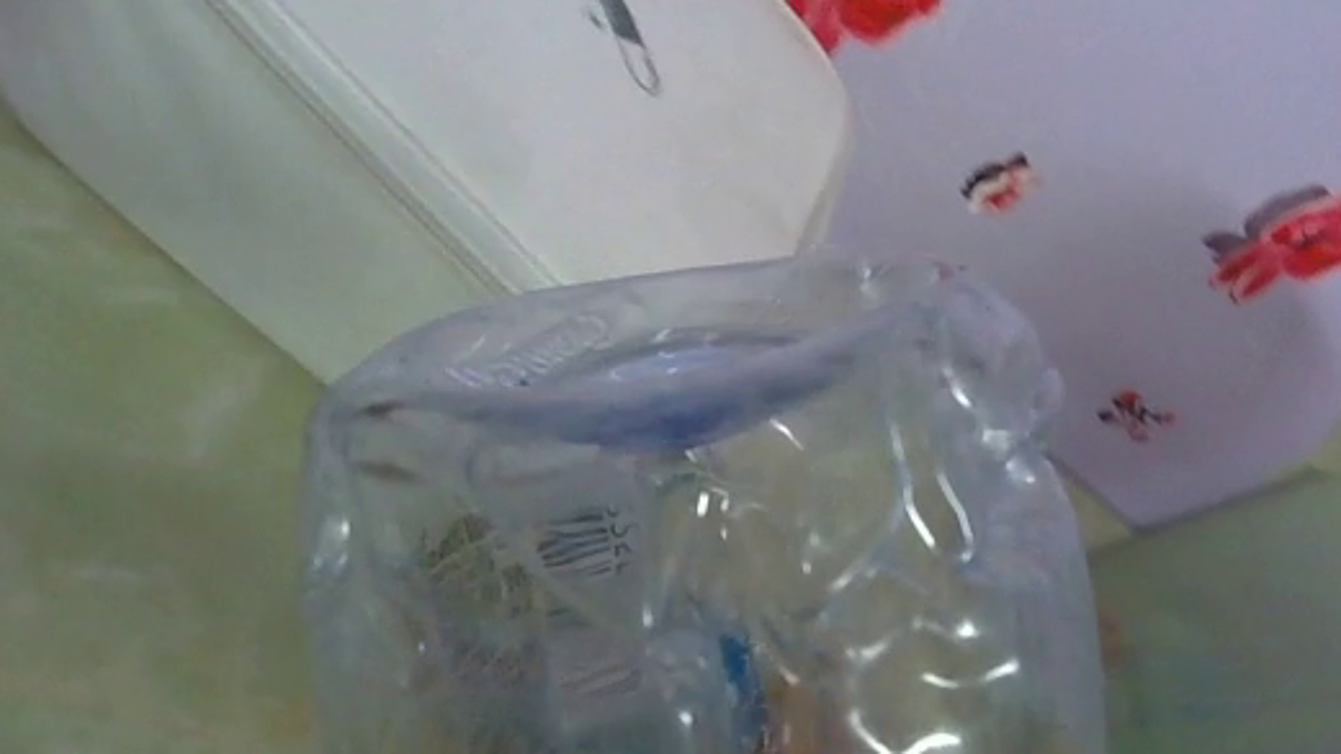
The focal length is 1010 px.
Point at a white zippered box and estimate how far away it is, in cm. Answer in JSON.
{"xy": [400, 68], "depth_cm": 25.5}
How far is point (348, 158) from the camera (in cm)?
24.8
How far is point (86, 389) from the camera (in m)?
0.26
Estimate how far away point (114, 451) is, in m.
0.26
